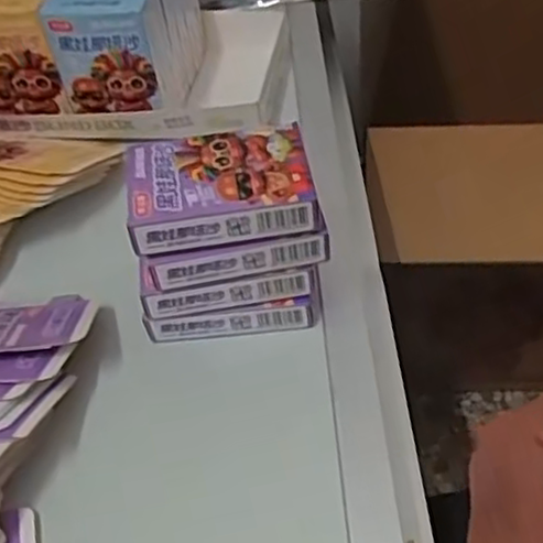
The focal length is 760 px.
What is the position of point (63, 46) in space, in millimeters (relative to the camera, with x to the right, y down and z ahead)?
(-132, -142, 514)

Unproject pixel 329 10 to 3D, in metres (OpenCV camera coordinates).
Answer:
(0.055, -0.235, 0.717)

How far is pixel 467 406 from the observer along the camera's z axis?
1167 millimetres

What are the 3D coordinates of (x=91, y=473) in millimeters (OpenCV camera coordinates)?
(-88, 100, 375)

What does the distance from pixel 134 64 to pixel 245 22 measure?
6.37 inches

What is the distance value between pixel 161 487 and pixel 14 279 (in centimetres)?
16.4

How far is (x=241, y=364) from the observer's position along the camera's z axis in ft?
1.348

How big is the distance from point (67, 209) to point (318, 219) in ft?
0.596

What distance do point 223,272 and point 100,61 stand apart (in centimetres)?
20.7

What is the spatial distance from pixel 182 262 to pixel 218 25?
329 millimetres

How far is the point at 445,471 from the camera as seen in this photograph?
1.095 m

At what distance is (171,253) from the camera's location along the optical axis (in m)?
0.374

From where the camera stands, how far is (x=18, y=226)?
47.1 cm

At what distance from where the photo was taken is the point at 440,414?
1.184 m

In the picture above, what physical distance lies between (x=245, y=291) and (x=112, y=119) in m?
0.205

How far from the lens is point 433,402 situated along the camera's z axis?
46.68 inches

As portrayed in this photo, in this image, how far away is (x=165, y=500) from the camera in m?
0.376

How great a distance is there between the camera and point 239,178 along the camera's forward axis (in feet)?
1.232
